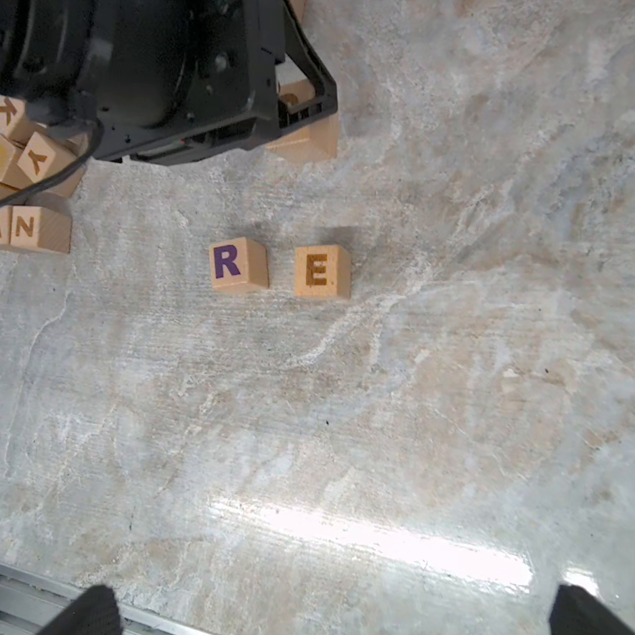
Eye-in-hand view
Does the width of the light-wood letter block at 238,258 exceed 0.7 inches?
Yes.
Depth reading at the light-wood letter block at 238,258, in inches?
11.9
